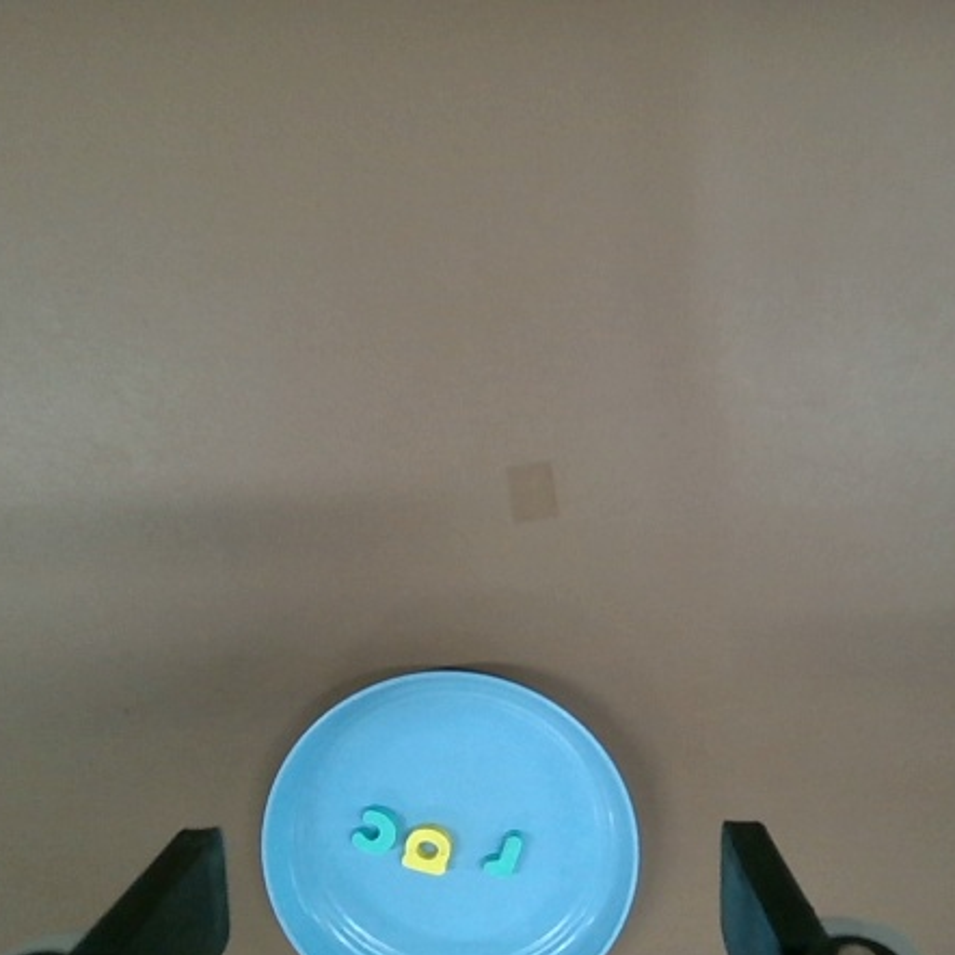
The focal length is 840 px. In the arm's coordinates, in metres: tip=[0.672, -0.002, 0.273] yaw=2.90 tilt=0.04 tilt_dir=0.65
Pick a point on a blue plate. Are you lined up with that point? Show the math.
Blue plate: pixel (450, 850)
Spot straight below the gripper: (527, 580)
Offset right in the picture ~ -0.044 m
Offset up in the picture ~ -0.146 m
Picture right, in the arm's axes = (cos(yaw), sin(yaw)) = (cos(2.90), sin(2.90)) = (-0.971, 0.239)
Picture up, in the arm's axes = (-sin(yaw), cos(yaw)) = (-0.239, -0.971)
Move = offset right * picture right + offset up * picture up = -0.044 * (-0.971, 0.239) + (-0.146) * (-0.239, -0.971) = (0.078, 0.131) m
Goal = tip + move = (0.672, -0.002) + (0.078, 0.131) = (0.750, 0.129) m
Length of the move = sqrt(0.078**2 + 0.131**2) = 0.152 m
Lined up (within 0.02 m)? 0.152 >= 0.02, so no
